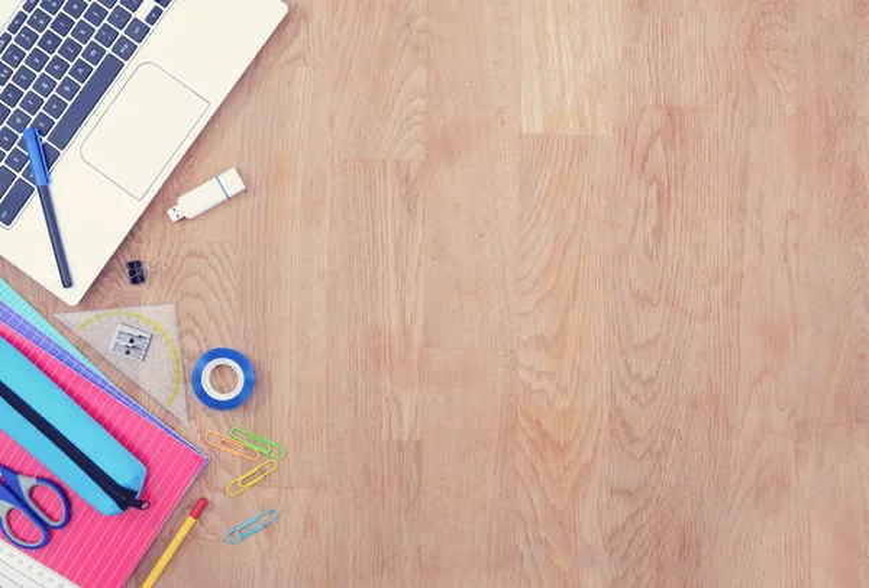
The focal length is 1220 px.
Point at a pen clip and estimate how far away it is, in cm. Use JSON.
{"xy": [36, 157], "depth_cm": 101.0}
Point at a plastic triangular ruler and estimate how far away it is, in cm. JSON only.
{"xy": [155, 358], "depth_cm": 104.9}
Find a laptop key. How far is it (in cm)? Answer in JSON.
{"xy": [86, 102], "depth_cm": 102.1}
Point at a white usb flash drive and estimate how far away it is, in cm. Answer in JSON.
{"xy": [207, 196], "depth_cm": 104.4}
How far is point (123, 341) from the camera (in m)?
1.04
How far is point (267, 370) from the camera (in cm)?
105.4
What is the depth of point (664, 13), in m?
1.07
